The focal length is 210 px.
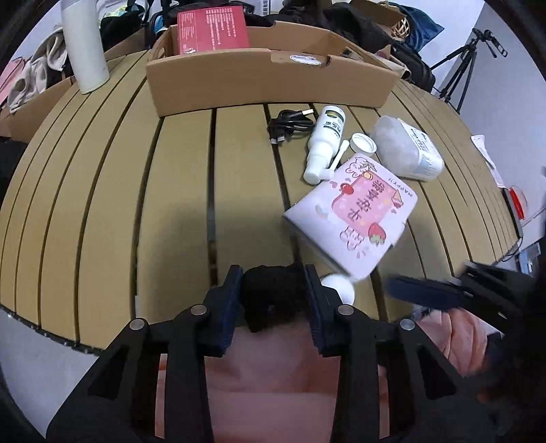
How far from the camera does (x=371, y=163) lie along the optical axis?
0.568 feet

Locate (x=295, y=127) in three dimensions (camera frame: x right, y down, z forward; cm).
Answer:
(2.4, -8.5, 18.5)

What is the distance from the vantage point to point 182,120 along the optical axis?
7.58 inches

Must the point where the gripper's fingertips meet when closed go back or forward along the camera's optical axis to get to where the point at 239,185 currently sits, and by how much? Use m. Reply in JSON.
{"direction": "forward", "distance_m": 0.036}

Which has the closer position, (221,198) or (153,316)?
(153,316)

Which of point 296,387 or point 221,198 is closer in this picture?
point 296,387

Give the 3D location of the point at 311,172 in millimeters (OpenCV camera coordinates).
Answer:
(33, -36, 164)

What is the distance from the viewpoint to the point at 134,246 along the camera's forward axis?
132 mm

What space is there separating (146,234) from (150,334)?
92 mm

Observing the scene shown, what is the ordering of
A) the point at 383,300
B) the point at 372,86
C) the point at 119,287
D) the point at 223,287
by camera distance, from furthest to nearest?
the point at 372,86
the point at 383,300
the point at 119,287
the point at 223,287

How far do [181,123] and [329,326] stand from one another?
0.714 ft

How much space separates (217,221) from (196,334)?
9.5 cm

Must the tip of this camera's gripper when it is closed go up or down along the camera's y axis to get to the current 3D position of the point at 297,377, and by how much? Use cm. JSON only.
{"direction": "down", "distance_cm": 6.1}

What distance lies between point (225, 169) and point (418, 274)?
0.648ft

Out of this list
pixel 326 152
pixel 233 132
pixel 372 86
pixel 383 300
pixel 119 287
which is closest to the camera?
pixel 119 287

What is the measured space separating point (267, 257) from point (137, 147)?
0.538 ft

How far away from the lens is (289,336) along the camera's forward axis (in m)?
0.110

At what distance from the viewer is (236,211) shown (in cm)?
15.7

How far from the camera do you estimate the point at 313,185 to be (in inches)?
6.94

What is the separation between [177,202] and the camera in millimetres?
152

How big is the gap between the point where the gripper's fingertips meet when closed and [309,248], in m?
0.038

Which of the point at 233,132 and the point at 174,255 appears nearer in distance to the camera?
the point at 174,255

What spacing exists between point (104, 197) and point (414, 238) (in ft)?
0.960

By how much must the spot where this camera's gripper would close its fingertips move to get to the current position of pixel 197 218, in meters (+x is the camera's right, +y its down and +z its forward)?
(-0.053, -0.034, 0.019)

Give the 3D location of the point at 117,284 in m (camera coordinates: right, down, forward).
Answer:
(-0.110, 0.048, 0.116)

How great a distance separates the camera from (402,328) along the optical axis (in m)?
0.061

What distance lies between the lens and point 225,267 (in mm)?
137
